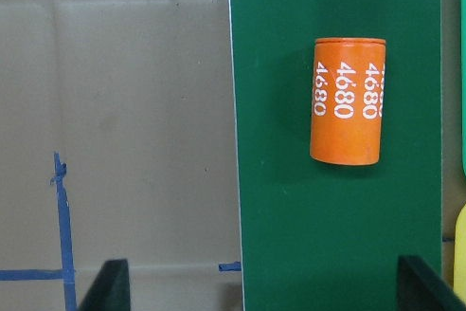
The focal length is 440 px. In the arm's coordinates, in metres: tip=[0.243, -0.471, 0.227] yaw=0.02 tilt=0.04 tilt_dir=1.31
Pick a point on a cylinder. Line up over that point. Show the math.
Cylinder: at (349, 64)
Going straight down, the gripper lands at: (243, 178)
Gap right in the picture ≈ 0.068 m
Gap up in the picture ≈ 0.080 m
Picture right, in the arm's axes = (cos(yaw), sin(yaw)) = (cos(0.02), sin(0.02)) = (1.000, 0.020)
Picture up, in the arm's axes = (-sin(yaw), cos(yaw)) = (-0.020, 1.000)
Move = gap right · picture right + gap up · picture up = 0.068 · (1.000, 0.020) + 0.080 · (-0.020, 1.000) = (0.066, 0.081) m
New position = tip + move = (0.243, -0.471) + (0.066, 0.081) = (0.309, -0.390) m
Length of the move = √(0.066² + 0.081²) = 0.104 m
Lined up before moving (within 0.02 m)? 0.104 ≥ 0.02, so no
